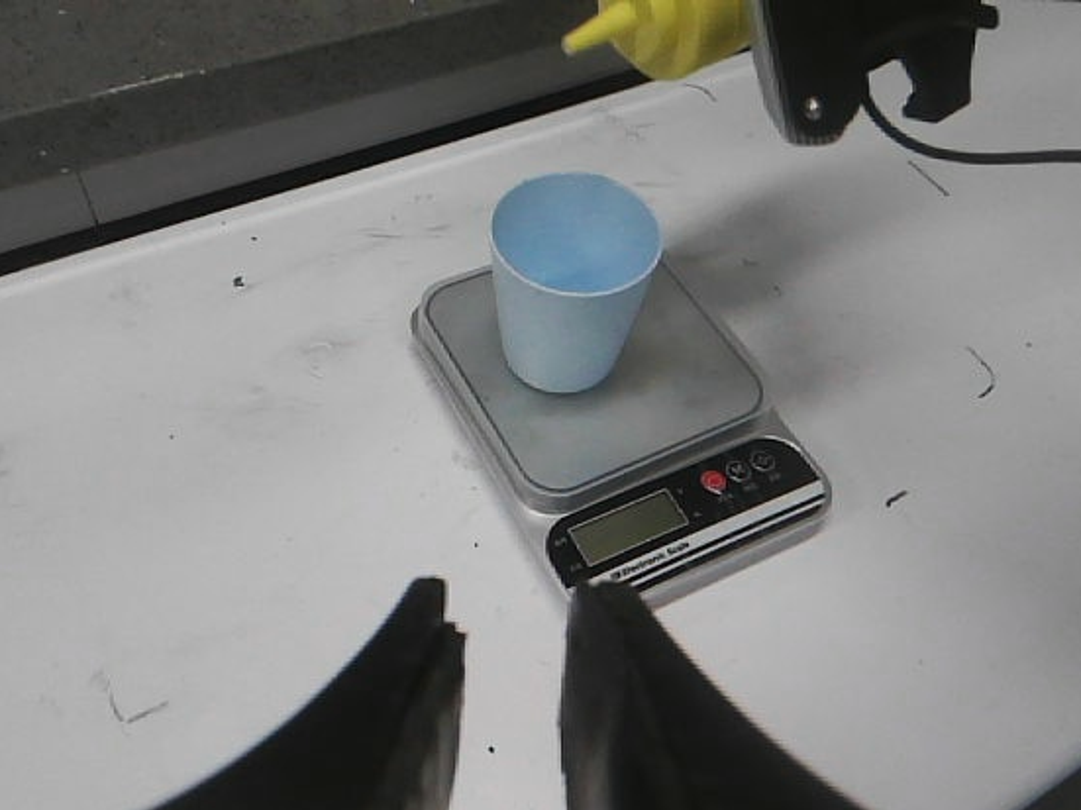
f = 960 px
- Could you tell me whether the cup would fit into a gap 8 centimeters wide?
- yes
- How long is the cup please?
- 10 centimeters
